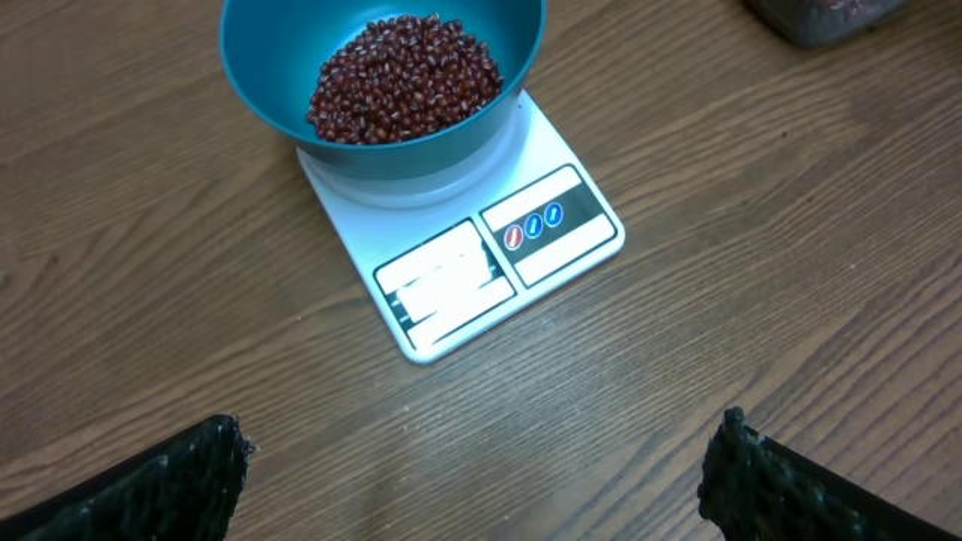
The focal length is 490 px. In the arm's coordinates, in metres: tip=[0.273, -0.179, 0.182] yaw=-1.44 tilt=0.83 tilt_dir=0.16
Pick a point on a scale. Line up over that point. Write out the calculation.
Scale: at (469, 238)
Spot straight below the gripper: (489, 455)
Gap right in the picture ~ -0.012 m
Gap up in the picture ~ 0.123 m
Picture right, in the arm's axes = (cos(yaw), sin(yaw)) = (cos(-1.44), sin(-1.44)) = (0.130, -0.991)
Picture up, in the arm's axes = (-sin(yaw), cos(yaw)) = (0.991, 0.130)
Move = gap right * picture right + gap up * picture up = -0.012 * (0.130, -0.991) + 0.123 * (0.991, 0.130) = (0.120, 0.028) m
New position = tip + move = (0.273, -0.179) + (0.120, 0.028) = (0.393, -0.151) m
Distance to move = sqrt(0.120**2 + 0.028**2) = 0.123 m
Lined up before moving (within 0.02 m)? 0.123 >= 0.02, so no
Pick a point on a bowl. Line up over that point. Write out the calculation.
Bowl: at (281, 35)
Spot straight below the gripper: (489, 455)
Gap right in the picture ~ -0.121 m
Gap up in the picture ~ 0.228 m
Picture right, in the arm's axes = (cos(yaw), sin(yaw)) = (cos(-1.44), sin(-1.44)) = (0.130, -0.991)
Picture up, in the arm's axes = (-sin(yaw), cos(yaw)) = (0.991, 0.130)
Move = gap right * picture right + gap up * picture up = -0.121 * (0.130, -0.991) + 0.228 * (0.991, 0.130) = (0.210, 0.150) m
New position = tip + move = (0.273, -0.179) + (0.210, 0.150) = (0.483, -0.029) m
Distance to move = sqrt(0.210**2 + 0.150**2) = 0.258 m
Lined up before moving (within 0.02 m)? 0.258 >= 0.02, so no
